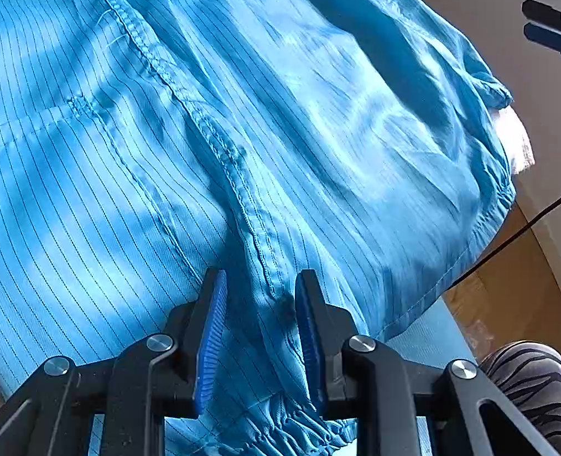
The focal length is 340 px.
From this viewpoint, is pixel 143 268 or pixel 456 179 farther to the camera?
pixel 456 179

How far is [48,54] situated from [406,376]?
21.2 centimetres

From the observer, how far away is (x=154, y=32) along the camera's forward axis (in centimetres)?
17.3

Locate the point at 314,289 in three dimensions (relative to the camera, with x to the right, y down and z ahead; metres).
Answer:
(0.011, 0.019, 0.105)

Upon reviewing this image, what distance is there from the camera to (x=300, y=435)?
0.102m

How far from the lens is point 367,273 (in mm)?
161

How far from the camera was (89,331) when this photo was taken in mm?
101

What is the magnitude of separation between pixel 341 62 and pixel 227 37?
0.088 m

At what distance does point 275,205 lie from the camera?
14.0 cm

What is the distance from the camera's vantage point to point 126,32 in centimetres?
15.9

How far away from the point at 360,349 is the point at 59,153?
12.9 centimetres

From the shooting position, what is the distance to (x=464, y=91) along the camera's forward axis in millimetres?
259

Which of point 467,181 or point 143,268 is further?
point 467,181

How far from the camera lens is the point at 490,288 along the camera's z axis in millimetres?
696

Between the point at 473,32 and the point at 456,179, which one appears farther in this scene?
the point at 473,32

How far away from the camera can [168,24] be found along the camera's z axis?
0.173 meters

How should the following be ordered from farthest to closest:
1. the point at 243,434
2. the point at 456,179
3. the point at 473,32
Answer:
1. the point at 473,32
2. the point at 456,179
3. the point at 243,434

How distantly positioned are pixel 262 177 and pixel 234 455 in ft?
0.367

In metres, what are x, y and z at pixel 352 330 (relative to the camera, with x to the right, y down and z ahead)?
(0.019, 0.027, 0.086)

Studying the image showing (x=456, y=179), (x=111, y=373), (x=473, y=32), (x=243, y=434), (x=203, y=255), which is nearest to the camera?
(x=111, y=373)

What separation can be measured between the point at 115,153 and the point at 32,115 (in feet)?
0.163

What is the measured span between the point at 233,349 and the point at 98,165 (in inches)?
3.47

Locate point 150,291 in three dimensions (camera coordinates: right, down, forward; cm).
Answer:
(-4.7, 2.4, 11.8)
